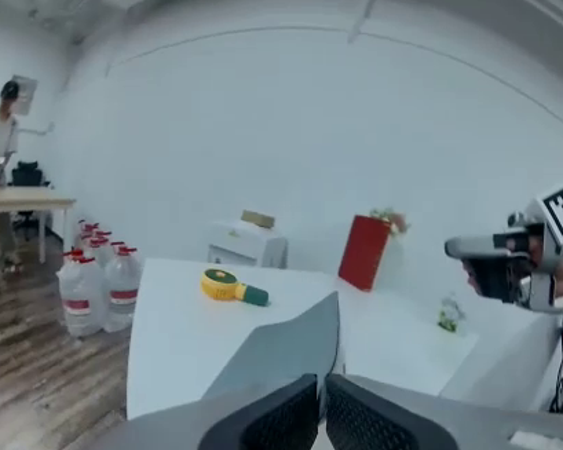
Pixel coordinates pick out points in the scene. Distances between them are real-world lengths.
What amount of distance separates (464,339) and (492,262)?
47.2 centimetres

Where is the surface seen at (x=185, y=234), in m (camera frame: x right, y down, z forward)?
(-0.661, 0.050, 1.421)

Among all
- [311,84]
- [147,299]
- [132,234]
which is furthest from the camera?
[132,234]

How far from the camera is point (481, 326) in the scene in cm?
76.0

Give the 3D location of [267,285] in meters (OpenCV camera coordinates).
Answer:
(-0.041, 0.165, 0.562)

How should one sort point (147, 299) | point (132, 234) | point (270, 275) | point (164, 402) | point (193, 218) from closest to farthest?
1. point (164, 402)
2. point (147, 299)
3. point (270, 275)
4. point (193, 218)
5. point (132, 234)

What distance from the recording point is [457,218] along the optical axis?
2.849 ft

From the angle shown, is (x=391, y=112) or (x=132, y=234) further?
(x=132, y=234)

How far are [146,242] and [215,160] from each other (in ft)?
2.812

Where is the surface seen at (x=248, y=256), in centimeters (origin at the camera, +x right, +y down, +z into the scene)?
(-14.5, 13.5, 90.8)

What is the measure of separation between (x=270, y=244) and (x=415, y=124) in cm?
98.3

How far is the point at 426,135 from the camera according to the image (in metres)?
0.936

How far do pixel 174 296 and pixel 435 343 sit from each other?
0.626 metres

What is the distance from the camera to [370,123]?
1.032 metres

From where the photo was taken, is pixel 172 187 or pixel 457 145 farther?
pixel 172 187

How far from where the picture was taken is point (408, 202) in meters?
0.961

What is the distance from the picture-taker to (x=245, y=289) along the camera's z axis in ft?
1.398

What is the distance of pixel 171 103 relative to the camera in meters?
1.509

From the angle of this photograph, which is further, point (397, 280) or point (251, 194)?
point (251, 194)

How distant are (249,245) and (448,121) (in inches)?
48.09

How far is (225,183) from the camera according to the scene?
4.307 ft

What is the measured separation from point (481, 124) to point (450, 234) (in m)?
0.682

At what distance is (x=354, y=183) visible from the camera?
105.5 centimetres
